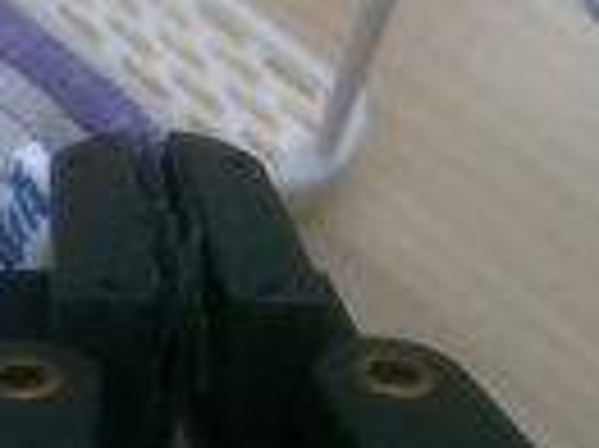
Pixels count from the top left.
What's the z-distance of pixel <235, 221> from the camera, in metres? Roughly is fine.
0.09 m

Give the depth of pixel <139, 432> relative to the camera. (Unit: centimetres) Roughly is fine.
8 cm

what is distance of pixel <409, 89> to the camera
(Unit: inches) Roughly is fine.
14 in

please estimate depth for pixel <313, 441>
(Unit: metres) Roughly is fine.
0.07 m

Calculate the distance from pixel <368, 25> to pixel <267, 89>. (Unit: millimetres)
78 mm

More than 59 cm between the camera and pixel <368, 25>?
no

